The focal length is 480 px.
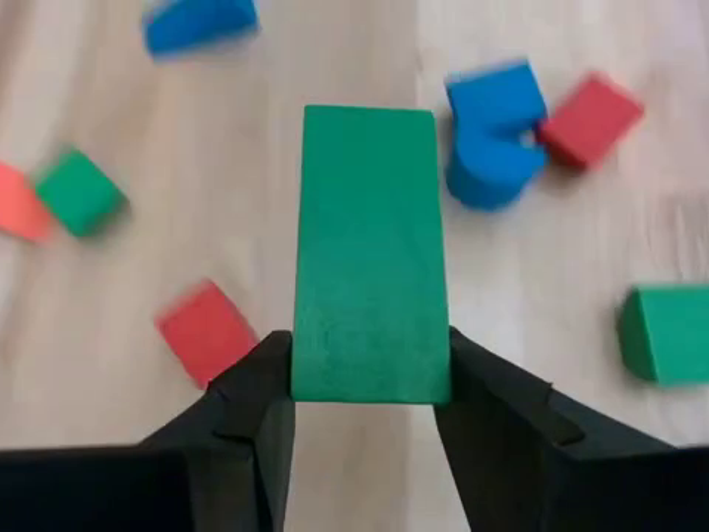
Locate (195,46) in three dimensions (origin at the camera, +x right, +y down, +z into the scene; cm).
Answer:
(-8.9, -12.2, 26.2)

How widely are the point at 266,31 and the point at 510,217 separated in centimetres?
16.6

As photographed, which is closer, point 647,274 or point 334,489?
point 334,489

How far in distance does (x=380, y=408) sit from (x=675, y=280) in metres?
0.138

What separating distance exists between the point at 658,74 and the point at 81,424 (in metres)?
0.317

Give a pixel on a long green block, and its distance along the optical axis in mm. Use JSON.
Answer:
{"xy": [372, 253], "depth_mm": 98}

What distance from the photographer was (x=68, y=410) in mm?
204

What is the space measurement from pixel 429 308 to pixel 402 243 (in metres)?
0.014

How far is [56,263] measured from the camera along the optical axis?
0.225 metres

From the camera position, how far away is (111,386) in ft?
0.677

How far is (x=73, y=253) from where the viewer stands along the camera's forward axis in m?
0.227

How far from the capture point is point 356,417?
0.199m

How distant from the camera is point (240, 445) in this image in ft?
0.195

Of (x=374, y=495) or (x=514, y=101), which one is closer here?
(x=374, y=495)

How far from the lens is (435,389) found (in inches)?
3.54

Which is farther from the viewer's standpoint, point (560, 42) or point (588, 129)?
point (560, 42)

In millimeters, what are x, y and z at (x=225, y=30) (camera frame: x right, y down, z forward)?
(-71, -130, 260)

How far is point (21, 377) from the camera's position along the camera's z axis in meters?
0.209
